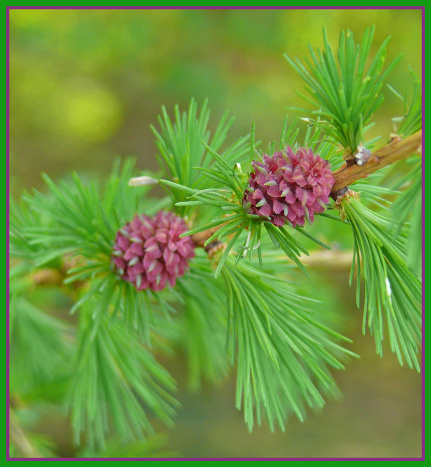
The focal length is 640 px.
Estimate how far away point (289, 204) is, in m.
0.099
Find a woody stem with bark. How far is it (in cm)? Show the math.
Pixel: (355, 170)
Opposite edges: (195, 243), (421, 140)
Size in the image = √((421 − 195)² + (243 − 140)²) = 248 px
True size ≈ 3.8 cm
Depth = focal length × true size ÷ size in the image = 640 × 3.8 ÷ 248 = 9.8 cm
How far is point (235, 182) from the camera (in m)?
0.102
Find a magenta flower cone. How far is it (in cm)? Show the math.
Pixel: (288, 187)
Opposite edges: (243, 202), (331, 173)
Size in the image = √((331 − 243)² + (202 − 173)²) = 93 px
True size ≈ 1.4 cm
Depth = focal length × true size ÷ size in the image = 640 × 1.4 ÷ 93 = 9.6 cm
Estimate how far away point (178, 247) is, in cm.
11.2
